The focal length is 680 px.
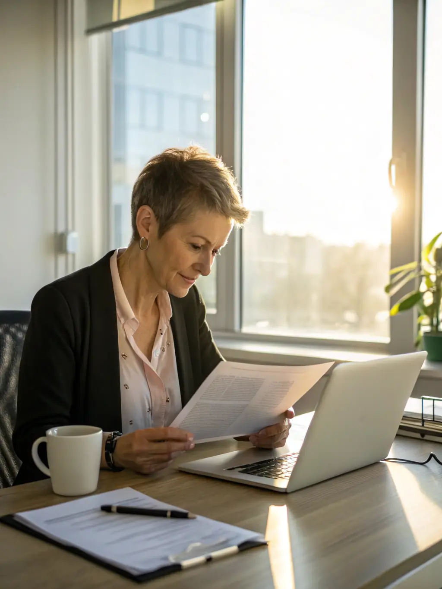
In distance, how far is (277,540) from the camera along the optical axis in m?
0.86

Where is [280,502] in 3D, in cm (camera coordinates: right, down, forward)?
(9, 31, 102)

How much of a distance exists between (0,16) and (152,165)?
1.79 metres

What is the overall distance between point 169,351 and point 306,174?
1334 millimetres

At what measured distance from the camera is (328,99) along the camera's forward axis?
2633mm

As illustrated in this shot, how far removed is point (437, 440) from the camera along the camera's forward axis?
4.52 ft

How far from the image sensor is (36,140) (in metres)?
3.04

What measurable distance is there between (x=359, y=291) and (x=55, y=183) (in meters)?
1.48

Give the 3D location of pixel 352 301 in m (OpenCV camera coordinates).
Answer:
(0.50, 0.03, 2.59)

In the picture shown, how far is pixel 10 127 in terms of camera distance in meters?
2.93

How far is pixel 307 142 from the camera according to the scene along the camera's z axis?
271cm

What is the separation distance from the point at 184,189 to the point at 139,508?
2.48 ft

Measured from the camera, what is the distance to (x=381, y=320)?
253 cm

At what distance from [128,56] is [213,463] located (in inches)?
99.7

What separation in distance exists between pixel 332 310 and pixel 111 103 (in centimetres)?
152

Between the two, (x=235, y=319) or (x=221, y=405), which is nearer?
(x=221, y=405)

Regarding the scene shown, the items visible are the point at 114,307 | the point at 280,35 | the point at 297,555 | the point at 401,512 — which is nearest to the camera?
the point at 297,555

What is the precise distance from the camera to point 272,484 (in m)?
1.08

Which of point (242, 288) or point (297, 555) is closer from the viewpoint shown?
point (297, 555)

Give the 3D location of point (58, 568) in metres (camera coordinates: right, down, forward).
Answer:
(-0.18, 0.31, 0.77)

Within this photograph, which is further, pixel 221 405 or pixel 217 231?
pixel 217 231

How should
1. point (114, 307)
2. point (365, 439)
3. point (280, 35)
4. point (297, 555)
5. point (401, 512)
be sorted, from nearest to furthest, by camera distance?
point (297, 555)
point (401, 512)
point (365, 439)
point (114, 307)
point (280, 35)

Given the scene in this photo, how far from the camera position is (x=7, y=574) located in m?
0.75
